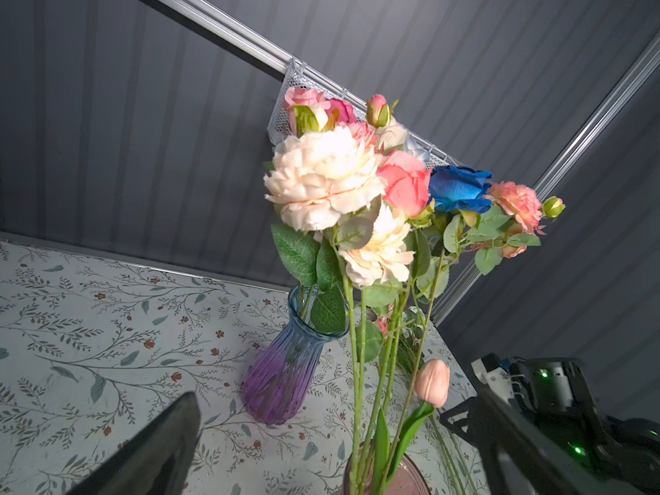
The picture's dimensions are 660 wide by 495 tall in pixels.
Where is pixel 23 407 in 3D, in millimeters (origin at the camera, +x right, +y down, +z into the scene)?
(-380, 186, 352)

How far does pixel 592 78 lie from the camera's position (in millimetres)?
664

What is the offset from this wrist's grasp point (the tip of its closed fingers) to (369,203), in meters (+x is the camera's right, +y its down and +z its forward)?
(0.021, -0.074, 0.066)

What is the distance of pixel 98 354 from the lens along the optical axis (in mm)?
433

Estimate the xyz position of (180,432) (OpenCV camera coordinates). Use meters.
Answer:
(-0.044, 0.051, 0.083)

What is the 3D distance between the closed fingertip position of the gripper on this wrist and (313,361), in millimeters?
346

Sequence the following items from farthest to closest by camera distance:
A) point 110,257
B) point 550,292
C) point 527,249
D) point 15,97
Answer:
point 527,249
point 550,292
point 110,257
point 15,97

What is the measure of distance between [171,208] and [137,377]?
311mm

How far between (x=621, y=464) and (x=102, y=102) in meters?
0.830

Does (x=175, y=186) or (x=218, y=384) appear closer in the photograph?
(x=218, y=384)

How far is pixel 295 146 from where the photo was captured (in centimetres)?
15.1

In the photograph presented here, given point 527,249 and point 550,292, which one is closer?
point 550,292

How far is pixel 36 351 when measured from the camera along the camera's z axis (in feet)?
1.315

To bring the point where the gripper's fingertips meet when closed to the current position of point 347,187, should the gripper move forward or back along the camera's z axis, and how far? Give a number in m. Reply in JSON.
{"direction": "forward", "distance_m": 0.057}

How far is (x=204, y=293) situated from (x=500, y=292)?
2.784 feet

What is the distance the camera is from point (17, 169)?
49.0 centimetres

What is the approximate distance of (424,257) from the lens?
10.78 inches

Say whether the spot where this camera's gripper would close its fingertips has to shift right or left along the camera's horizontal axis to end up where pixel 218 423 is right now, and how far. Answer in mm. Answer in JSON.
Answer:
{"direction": "left", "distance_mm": 174}

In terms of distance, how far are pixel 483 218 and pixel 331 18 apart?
1.326ft

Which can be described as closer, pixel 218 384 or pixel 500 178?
pixel 218 384

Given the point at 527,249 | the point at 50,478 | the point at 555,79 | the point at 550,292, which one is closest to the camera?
the point at 50,478

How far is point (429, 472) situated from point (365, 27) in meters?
0.788

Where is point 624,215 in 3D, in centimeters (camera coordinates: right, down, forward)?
(70.2, -7.0, 64.4)

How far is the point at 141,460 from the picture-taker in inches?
2.67

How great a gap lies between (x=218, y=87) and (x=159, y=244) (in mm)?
346

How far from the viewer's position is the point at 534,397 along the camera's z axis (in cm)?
37.0

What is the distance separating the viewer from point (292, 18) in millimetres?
467
